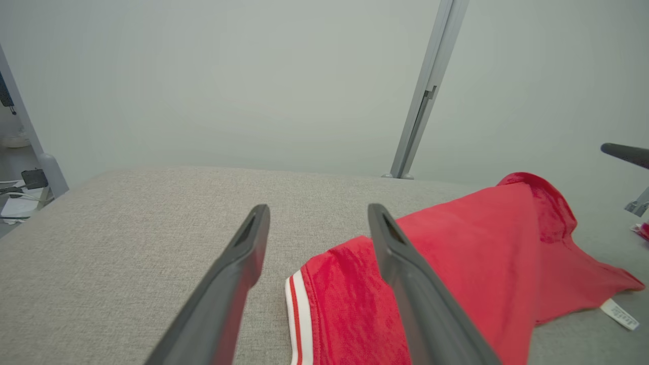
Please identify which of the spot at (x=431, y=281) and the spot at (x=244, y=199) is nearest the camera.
The spot at (x=431, y=281)
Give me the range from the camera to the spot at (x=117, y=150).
About 0.616 meters
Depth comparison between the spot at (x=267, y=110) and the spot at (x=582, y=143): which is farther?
The spot at (x=582, y=143)
